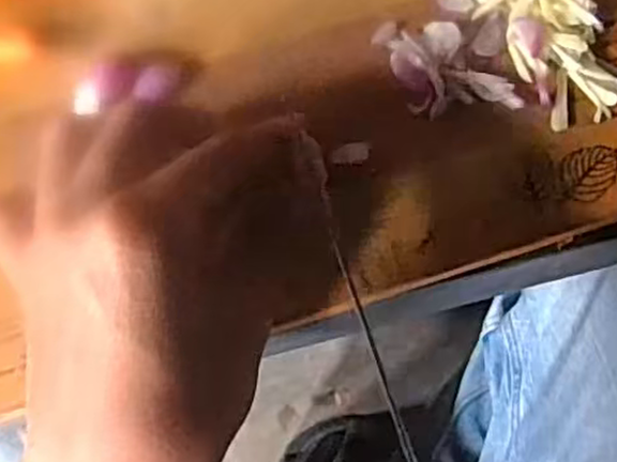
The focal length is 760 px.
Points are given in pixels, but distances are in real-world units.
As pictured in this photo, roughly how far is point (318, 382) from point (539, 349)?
55.0 cm

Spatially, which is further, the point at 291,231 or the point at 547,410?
the point at 547,410

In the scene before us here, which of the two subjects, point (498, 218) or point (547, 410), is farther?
point (547, 410)

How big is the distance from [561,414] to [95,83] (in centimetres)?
38.1

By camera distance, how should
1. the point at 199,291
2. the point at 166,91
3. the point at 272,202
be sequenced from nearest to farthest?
1. the point at 199,291
2. the point at 272,202
3. the point at 166,91

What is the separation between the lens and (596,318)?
0.526m

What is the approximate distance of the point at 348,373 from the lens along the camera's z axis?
1067 mm

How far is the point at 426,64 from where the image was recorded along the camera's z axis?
0.285 meters

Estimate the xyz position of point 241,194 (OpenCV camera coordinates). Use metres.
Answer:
(-0.020, -0.012, 0.248)

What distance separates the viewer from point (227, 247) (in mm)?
243

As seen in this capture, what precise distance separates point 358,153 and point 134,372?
11.2 centimetres

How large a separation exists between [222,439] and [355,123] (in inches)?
4.76

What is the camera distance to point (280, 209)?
26.1cm

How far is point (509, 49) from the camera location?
0.286 meters

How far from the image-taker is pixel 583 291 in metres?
0.538

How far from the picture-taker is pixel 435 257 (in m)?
0.276

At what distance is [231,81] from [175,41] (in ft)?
0.097

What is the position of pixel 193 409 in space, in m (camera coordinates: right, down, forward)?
(-0.031, 0.050, 0.230)

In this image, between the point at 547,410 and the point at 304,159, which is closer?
the point at 304,159

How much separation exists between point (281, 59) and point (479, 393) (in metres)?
0.426

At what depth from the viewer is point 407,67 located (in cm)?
28.7

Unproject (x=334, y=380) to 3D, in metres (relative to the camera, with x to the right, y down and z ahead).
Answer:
(0.041, 0.201, 1.068)

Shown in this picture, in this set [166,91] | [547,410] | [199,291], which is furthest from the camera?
[547,410]
